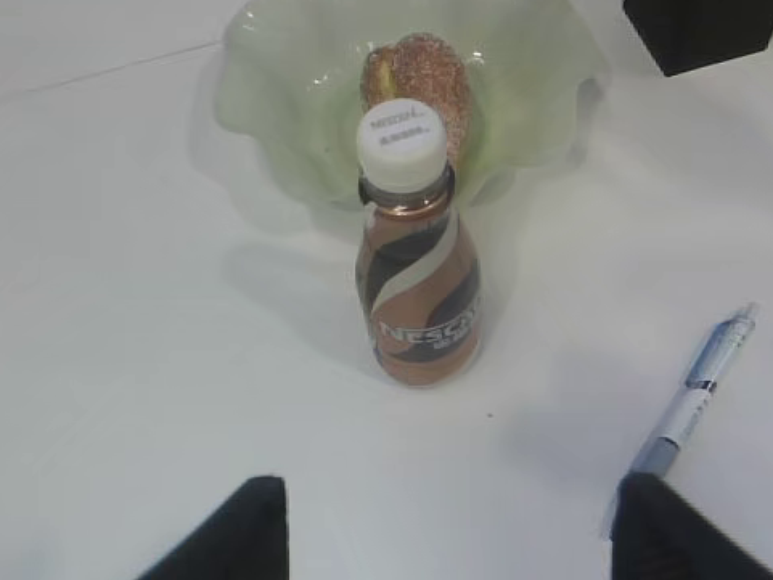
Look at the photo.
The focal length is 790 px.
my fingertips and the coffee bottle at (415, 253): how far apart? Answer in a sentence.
Right now, the coffee bottle at (415, 253) is 0.201 meters from the gripper tips.

